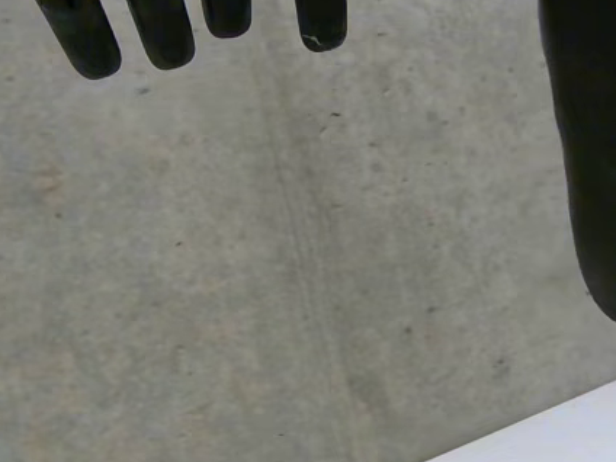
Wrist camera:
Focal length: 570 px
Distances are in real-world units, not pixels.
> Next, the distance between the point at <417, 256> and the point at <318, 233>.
About 5.1 inches.
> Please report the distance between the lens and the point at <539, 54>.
About 30.2 inches.
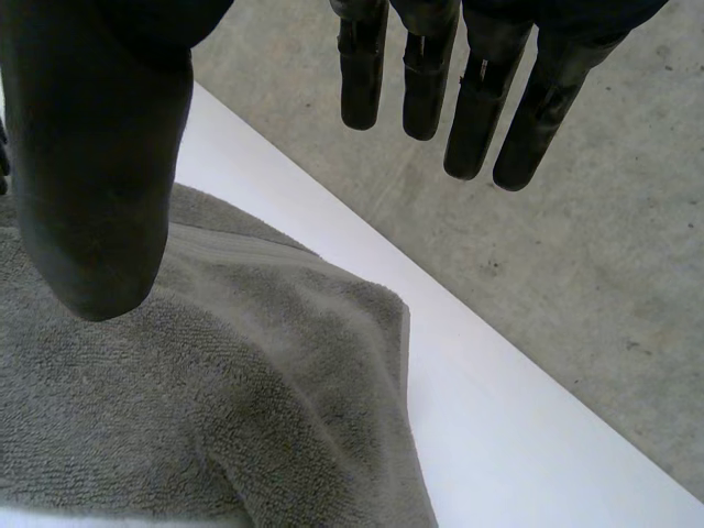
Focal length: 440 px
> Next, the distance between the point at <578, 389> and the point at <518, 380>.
About 4.2 inches.
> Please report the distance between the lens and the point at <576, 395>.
About 23.9 inches.
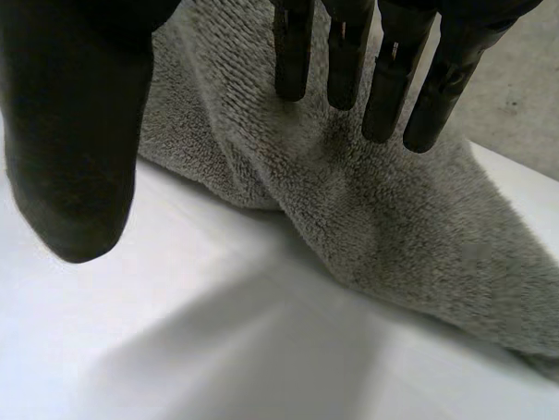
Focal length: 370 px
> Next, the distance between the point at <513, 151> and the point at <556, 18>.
About 7.4 inches.
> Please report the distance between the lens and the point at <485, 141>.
About 23.6 inches.
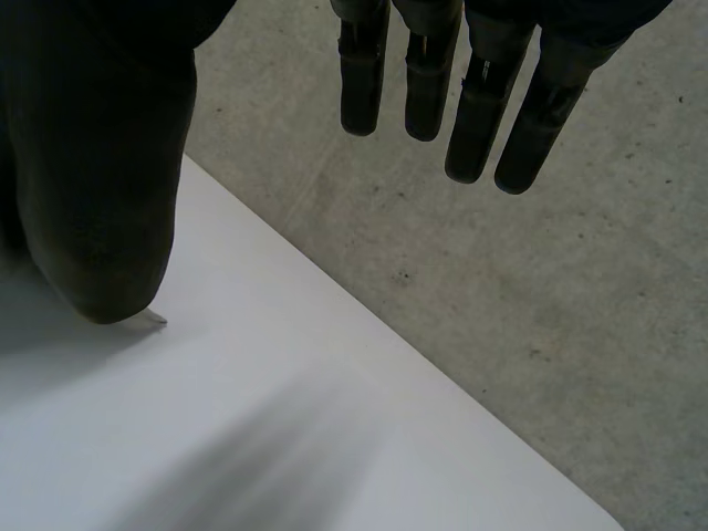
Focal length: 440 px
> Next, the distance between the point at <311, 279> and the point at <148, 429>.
About 14.4 inches.
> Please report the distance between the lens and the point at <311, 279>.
About 25.1 inches.
